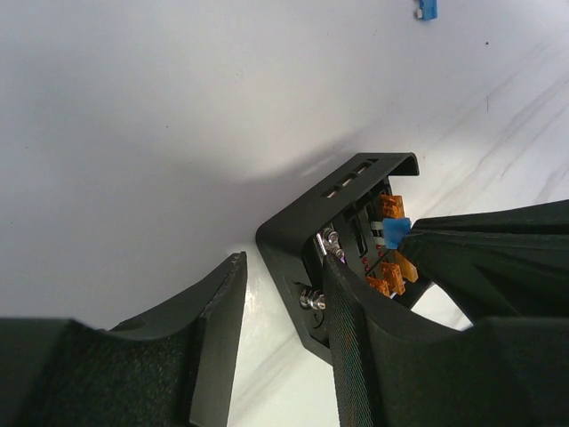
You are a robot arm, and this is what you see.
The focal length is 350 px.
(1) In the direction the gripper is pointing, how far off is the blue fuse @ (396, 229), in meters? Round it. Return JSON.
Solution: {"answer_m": 0.02}
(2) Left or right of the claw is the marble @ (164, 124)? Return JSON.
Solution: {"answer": "left"}
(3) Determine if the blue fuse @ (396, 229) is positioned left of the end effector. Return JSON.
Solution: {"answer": false}
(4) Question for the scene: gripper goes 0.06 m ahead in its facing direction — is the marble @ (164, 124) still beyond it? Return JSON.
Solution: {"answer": false}
